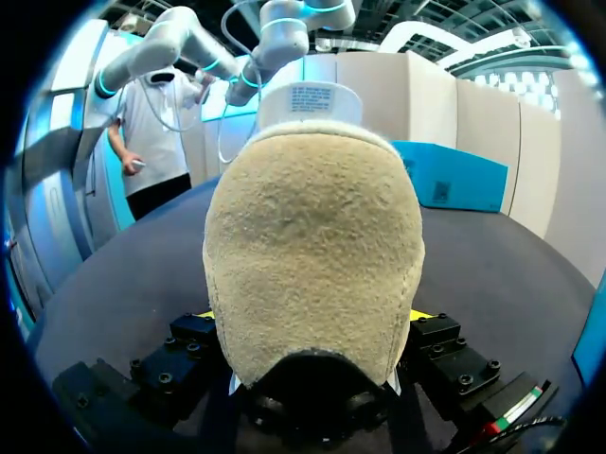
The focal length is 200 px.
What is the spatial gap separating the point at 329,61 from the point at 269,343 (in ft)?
7.09

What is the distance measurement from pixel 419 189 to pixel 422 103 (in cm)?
159.4

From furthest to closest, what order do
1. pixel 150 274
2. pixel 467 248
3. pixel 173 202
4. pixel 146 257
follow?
pixel 173 202 > pixel 467 248 > pixel 146 257 > pixel 150 274

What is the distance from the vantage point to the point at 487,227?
11.74 inches

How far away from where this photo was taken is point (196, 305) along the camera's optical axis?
5.53 inches

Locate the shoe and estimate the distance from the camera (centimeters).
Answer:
(317, 246), 5.1 centimeters

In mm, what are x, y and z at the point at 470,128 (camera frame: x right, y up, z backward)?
(1619, 1100, -1408)

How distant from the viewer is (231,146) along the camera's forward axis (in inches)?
66.79

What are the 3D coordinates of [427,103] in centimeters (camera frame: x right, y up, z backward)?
(103.2, 119.7, -134.7)

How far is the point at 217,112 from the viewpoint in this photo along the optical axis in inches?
59.69

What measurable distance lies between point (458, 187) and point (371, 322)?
459mm

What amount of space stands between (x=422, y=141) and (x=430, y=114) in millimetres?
300

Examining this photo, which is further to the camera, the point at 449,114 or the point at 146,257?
the point at 449,114

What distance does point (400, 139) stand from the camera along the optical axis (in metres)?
1.52

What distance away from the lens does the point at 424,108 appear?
53.60 inches

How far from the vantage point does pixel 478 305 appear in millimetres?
133

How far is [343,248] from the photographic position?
52mm

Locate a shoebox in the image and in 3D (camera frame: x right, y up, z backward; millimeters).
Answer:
[454,174], at (308, 129, -351)

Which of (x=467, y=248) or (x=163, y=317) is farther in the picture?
(x=467, y=248)
